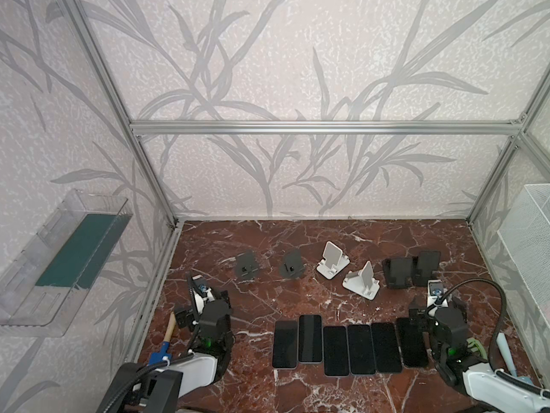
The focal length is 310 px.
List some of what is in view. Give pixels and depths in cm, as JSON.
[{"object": "black phone", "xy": [285, 334], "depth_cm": 93.6}, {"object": "black phone stand", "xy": [396, 268], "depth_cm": 100.5}, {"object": "black phone right white stand", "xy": [387, 349], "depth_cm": 89.9}, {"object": "black stand", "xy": [423, 264], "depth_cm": 102.1}, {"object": "black stand", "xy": [291, 266], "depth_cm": 104.8}, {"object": "white phone stand back", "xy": [334, 262], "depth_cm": 103.7}]
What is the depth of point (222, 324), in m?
0.697
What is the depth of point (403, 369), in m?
0.878
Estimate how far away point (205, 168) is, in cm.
111.3
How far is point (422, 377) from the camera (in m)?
0.859
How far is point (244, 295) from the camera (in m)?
1.034
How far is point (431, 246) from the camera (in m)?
1.181
